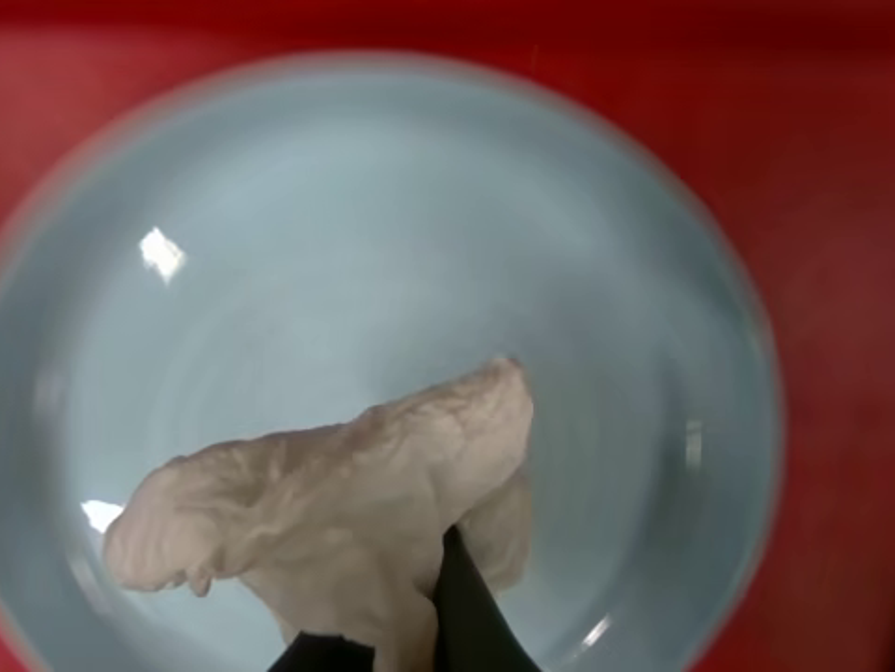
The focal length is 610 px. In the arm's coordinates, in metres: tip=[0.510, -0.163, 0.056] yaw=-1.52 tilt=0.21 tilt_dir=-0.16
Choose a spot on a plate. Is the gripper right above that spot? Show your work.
Plate: pixel (360, 221)
Going straight down, the gripper lands at: (400, 424)
Gap right in the image: about -0.010 m
Gap up in the image: about 0.049 m
Image right, in the arm's axes = (cos(yaw), sin(yaw)) = (cos(-1.52), sin(-1.52)) = (0.051, -0.999)
Image up, in the arm's axes = (-sin(yaw), cos(yaw)) = (0.999, 0.051)
Move = gap right * image right + gap up * image up = -0.010 * (0.051, -0.999) + 0.049 * (0.999, 0.051) = (0.048, 0.012) m
Goal = tip + move = (0.510, -0.163) + (0.048, 0.012) = (0.558, -0.151) m
Length of the move = sqrt(0.048^2 + 0.012^2) = 0.049 m
Lined up (within 0.02 m)? 0.049 >= 0.02, so no
